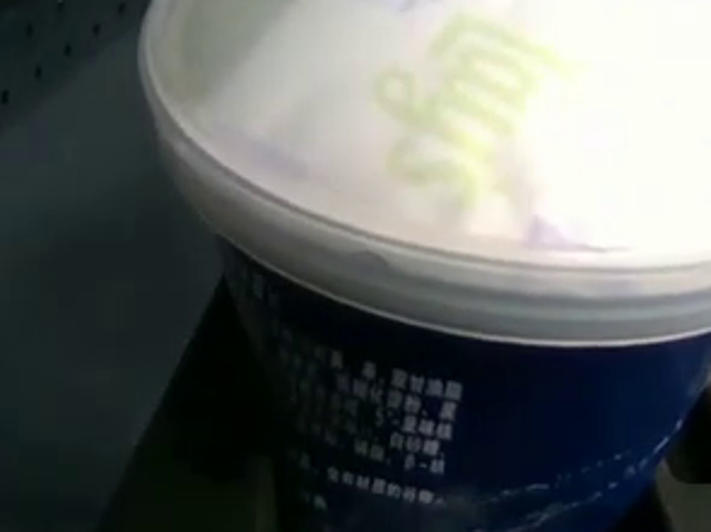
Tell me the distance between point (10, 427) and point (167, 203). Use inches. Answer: 5.1 in
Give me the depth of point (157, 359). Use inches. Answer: 12.1 in
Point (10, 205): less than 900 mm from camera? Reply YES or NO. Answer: YES
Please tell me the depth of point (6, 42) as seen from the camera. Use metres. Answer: 0.383 m
